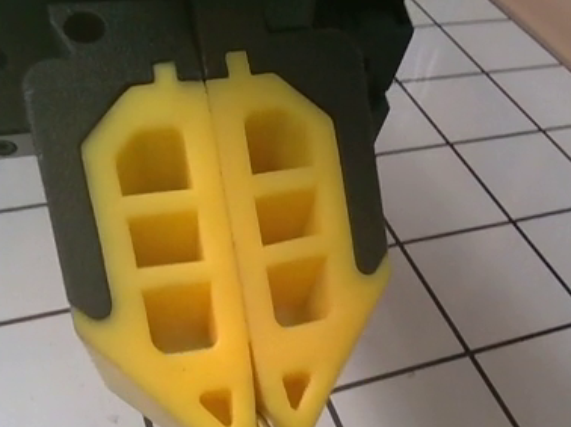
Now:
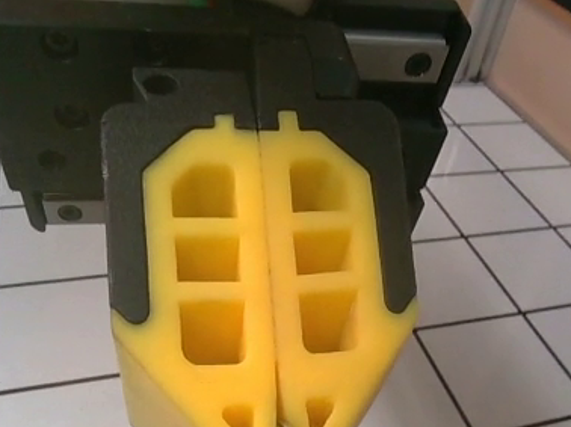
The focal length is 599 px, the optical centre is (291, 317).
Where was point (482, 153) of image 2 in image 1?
[466, 54]
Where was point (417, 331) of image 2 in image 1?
[403, 245]
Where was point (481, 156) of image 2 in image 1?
[464, 57]
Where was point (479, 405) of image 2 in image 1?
[471, 318]
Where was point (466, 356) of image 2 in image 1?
[455, 269]
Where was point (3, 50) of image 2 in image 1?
moved
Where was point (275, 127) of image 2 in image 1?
moved
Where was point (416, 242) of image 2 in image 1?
[399, 151]
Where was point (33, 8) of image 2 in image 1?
moved
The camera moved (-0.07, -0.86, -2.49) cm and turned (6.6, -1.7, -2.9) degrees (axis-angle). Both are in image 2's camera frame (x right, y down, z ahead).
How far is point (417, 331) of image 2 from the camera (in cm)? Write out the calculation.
In image 1: (403, 245)
Lens distortion: small
With the camera's turn undone = (403, 245) rotated by (-6.6, 1.7, 2.9) degrees = (422, 320)
Parallax in y = 320 - 331 = -11 px
Pixels from centre = 320 - 317 = 3 px
Depth = (focal length * move down - pixels from centre * move ahead) / parallax = (599 * (-0.86) - 3 * (-2.49)) / (-11) = (-515.14 - (-7.47)) / (-11) = -507.67 / (-11) = 46.2 cm
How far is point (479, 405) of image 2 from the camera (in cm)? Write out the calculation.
In image 1: (471, 318)
Lens distortion: small
With the camera's turn undone = (471, 318) rotated by (-6.6, 1.7, 2.9) degrees = (490, 397)
Parallax in x = 490 - 479 = 11 px
Pixels from centre = 490 - 291 = 199 px
Depth = (focal length * move right - pixels from centre * move ahead) / parallax = (599 * (-0.07) - 199 * (-2.49)) / 11 = (-41.93 - (-495.51)) / 11 = 453.58 / 11 = 41.2 cm
